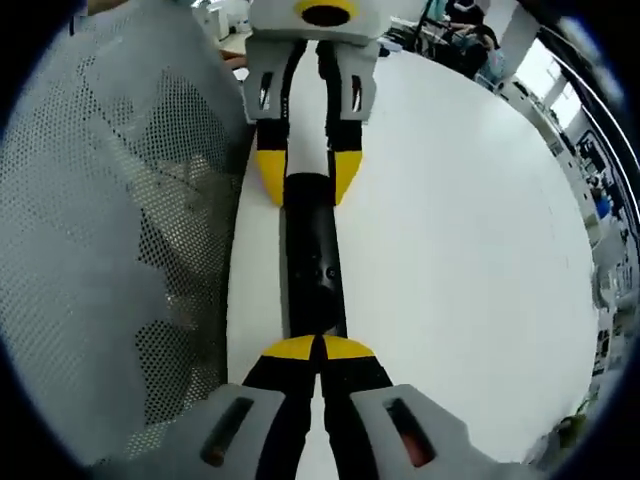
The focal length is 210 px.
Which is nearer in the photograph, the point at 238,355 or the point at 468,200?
the point at 238,355

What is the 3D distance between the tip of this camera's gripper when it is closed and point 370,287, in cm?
4.4

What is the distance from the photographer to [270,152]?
5.27 inches

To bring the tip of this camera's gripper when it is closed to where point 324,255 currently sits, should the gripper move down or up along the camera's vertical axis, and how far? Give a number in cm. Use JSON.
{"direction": "up", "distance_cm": 4.5}

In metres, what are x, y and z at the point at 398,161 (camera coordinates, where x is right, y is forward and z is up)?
(0.088, 0.207, 0.086)

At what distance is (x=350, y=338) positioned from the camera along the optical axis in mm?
140

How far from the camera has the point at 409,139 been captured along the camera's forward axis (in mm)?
225

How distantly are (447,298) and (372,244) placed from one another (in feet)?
0.28

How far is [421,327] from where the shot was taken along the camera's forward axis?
145mm

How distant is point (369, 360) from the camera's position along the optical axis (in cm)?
7.6

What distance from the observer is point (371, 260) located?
0.534 feet

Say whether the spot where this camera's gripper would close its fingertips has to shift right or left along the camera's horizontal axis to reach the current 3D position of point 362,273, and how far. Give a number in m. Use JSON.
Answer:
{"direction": "right", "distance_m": 0.023}

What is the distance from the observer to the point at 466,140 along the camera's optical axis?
251 millimetres

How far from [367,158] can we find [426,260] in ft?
0.38

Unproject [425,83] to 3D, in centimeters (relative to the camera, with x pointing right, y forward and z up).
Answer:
(23.5, 32.1, 34.4)

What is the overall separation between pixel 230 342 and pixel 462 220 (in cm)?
24.5

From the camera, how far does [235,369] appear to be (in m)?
0.12

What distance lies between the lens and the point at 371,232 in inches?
6.76

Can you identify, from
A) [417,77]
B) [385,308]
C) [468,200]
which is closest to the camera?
[385,308]

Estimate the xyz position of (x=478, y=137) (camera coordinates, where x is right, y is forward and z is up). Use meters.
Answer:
(0.290, 0.265, 0.187)

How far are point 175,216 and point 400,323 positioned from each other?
19.4 centimetres

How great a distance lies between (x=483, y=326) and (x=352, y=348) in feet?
0.53

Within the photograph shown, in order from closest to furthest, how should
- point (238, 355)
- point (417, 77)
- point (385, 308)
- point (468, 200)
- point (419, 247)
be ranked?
point (238, 355), point (385, 308), point (419, 247), point (468, 200), point (417, 77)

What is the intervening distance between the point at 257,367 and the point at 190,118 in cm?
20.3

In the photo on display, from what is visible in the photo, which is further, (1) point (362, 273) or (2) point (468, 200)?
(2) point (468, 200)

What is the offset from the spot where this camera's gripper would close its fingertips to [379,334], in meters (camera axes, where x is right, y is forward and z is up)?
(0.034, 0.014, -0.015)
